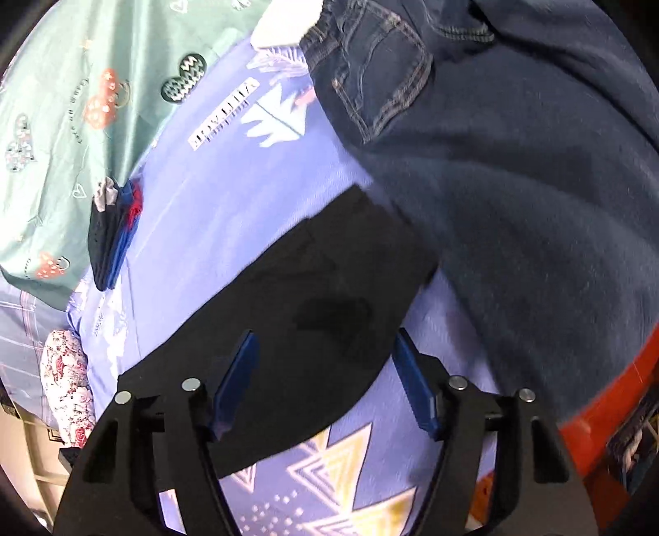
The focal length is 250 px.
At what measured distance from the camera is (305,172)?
229 millimetres

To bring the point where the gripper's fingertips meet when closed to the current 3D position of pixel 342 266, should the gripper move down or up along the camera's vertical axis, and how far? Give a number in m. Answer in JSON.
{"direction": "up", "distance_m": 0.038}

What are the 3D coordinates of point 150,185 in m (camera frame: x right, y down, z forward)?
(-0.382, -0.182, 0.433)

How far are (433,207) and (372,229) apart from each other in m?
0.041

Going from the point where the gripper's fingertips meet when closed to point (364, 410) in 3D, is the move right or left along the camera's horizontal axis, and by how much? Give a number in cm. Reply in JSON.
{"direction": "right", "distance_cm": 2.0}

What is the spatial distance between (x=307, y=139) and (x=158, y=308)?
0.307 m

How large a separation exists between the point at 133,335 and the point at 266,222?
1.174 ft

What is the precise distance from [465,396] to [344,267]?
0.106 metres

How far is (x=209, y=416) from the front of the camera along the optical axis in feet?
0.208

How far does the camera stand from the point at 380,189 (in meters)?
0.177

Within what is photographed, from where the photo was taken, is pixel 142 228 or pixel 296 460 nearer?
pixel 296 460

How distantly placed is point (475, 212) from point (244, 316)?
0.566ft

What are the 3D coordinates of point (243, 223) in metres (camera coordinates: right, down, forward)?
(-0.088, -0.049, 0.256)

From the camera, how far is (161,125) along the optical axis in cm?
49.1

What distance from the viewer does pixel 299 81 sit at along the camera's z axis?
0.305m

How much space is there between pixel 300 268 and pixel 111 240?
51.4 cm

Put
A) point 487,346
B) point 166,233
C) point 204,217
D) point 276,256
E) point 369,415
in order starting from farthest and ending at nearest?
point 166,233 → point 204,217 → point 276,256 → point 369,415 → point 487,346

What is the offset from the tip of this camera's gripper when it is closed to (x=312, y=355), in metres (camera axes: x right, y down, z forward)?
(-0.010, 0.016, 0.019)

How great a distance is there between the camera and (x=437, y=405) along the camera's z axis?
64 millimetres

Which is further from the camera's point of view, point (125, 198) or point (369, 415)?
point (125, 198)

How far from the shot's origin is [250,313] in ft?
0.611

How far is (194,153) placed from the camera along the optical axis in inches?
14.94

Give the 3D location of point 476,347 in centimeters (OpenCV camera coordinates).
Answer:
(7.5, 3.9, 10.7)

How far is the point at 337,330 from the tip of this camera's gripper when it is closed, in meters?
0.017

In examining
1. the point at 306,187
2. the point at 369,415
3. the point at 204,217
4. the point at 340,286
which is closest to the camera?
the point at 369,415

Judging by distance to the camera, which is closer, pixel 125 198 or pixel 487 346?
pixel 487 346

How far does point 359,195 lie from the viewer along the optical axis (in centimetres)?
17.4
